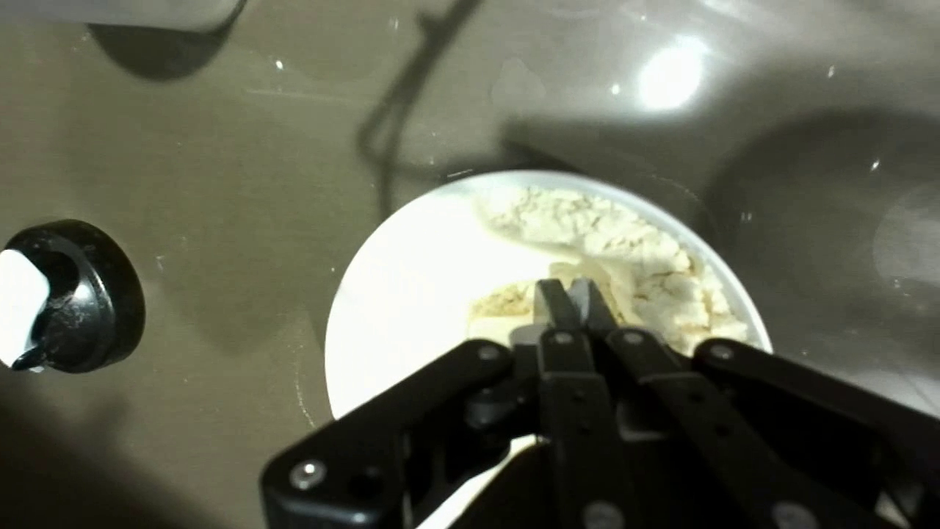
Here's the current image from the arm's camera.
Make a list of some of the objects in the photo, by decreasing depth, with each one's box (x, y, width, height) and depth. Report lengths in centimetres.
1. black plastic cap: [6, 220, 139, 153], 31.6 cm
2. white plate: [325, 171, 445, 358], 20.3 cm
3. white flour: [471, 187, 277, 168], 18.2 cm

